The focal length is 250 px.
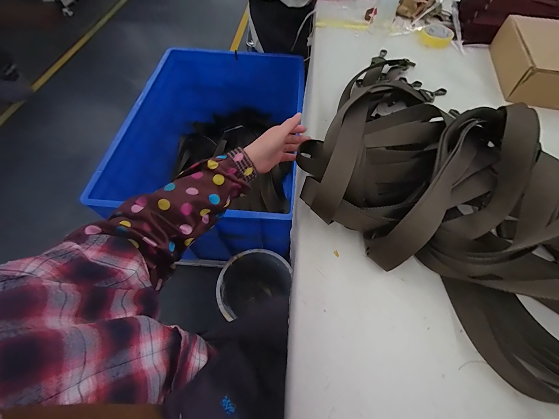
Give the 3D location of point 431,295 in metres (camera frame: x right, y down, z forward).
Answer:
(0.224, 0.126, 0.360)

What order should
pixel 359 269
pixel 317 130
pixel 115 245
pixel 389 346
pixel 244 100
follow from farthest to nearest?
pixel 244 100 → pixel 317 130 → pixel 359 269 → pixel 389 346 → pixel 115 245

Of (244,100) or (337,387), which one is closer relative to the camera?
(337,387)

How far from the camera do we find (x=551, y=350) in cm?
30.2

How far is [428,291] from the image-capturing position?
1.190 feet

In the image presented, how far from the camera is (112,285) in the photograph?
0.259 meters

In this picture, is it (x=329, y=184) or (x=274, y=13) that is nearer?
(x=329, y=184)

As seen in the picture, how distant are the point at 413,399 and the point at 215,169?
1.321ft

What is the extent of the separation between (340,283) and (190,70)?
45.63 inches

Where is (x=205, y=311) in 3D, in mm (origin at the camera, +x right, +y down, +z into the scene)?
(-325, 447, 1073)

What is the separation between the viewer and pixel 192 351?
0.290 m

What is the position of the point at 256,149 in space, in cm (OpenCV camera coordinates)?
(-3.8, -9.9, 40.3)

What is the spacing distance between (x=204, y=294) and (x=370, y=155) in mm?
952

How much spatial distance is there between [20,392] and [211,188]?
0.276 meters

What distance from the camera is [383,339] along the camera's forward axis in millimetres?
331

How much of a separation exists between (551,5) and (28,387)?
3.969 ft

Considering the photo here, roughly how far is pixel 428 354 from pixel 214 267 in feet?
2.901

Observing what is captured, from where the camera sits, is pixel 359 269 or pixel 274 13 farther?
pixel 274 13

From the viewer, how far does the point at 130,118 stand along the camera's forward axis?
34.47 inches

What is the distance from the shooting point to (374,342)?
1.077 feet

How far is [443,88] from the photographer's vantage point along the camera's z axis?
60.6 cm

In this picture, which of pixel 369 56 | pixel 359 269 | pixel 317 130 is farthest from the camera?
pixel 369 56

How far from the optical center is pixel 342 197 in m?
0.339
